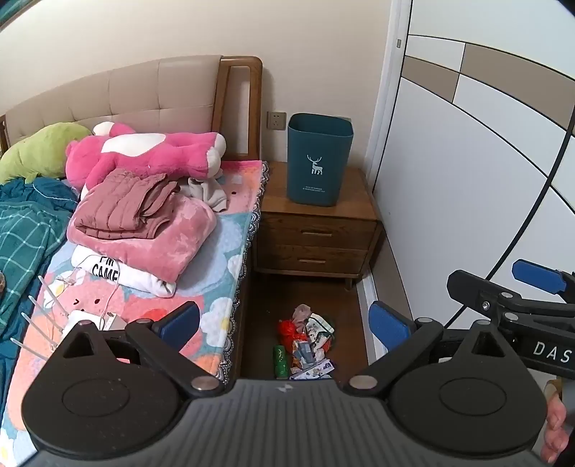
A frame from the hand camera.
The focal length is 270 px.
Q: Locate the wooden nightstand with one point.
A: x=316, y=230
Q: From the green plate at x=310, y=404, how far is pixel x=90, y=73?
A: No green plate in view, so I can't say.
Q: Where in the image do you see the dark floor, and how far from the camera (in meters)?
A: x=259, y=323, 1.139 metres
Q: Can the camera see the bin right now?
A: Yes
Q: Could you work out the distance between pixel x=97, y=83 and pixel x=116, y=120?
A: Around 0.212 metres
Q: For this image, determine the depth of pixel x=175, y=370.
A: Around 0.063 metres
